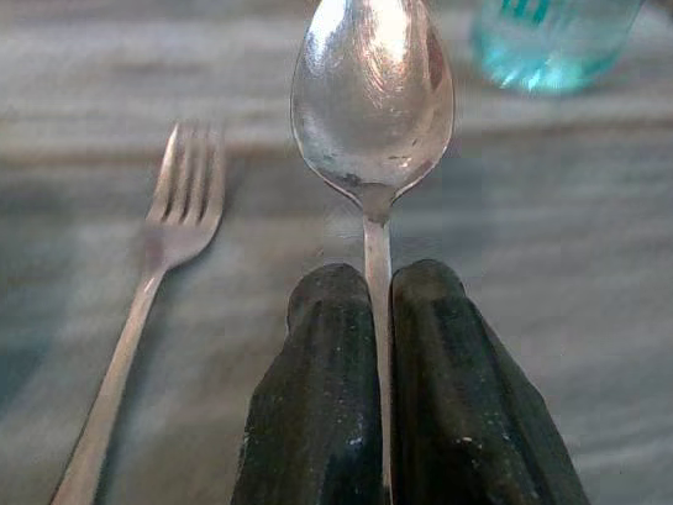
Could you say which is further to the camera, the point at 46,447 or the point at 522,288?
the point at 522,288

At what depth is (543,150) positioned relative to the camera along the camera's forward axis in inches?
7.64

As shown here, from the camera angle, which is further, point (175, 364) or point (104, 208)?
point (104, 208)

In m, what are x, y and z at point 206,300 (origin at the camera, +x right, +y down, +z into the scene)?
(-0.035, 0.013, 0.133)

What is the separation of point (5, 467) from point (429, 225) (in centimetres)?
12.6

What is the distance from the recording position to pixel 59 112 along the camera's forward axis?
191 mm

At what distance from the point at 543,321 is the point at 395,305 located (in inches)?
2.61

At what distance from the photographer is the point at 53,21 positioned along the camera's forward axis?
0.251 meters

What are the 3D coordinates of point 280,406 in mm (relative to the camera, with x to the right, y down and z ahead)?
(-7, 20, 64)

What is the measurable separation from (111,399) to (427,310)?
7.7 cm

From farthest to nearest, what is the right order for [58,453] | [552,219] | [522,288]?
[552,219] → [522,288] → [58,453]

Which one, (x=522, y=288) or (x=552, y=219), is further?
(x=552, y=219)

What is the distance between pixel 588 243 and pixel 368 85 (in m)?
0.088

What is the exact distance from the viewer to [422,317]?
0.077 metres

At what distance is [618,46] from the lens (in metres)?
0.212

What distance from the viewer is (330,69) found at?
5.09 inches

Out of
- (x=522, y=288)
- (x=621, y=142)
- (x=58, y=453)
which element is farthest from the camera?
(x=621, y=142)

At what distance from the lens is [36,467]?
0.101 meters

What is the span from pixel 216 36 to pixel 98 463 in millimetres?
213

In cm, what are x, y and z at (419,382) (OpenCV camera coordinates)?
(1.1, 1.7, 6.8)

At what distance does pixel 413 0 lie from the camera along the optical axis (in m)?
0.132

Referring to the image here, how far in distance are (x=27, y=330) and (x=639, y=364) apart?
15.5cm

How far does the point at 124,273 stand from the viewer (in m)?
0.137
